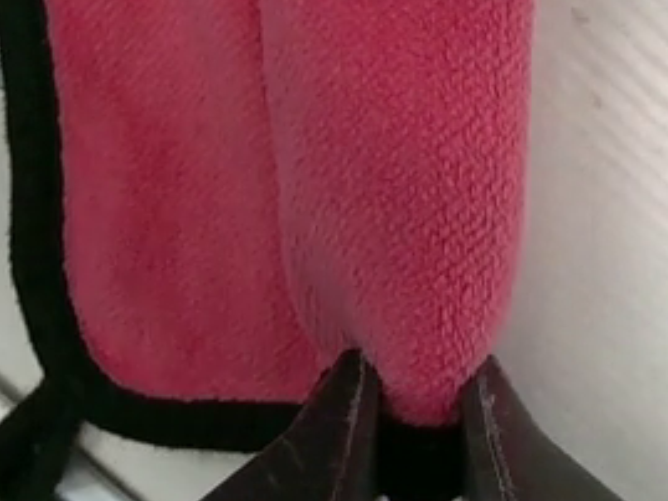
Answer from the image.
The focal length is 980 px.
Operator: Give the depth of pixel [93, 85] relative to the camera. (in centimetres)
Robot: 17 cm
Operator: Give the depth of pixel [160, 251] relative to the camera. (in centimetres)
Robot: 17 cm
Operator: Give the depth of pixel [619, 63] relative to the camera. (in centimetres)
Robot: 18 cm
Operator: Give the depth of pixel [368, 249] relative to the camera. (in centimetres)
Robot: 13 cm
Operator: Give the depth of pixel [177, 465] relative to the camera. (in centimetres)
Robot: 19 cm
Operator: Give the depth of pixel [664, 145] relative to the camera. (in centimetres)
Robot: 17 cm
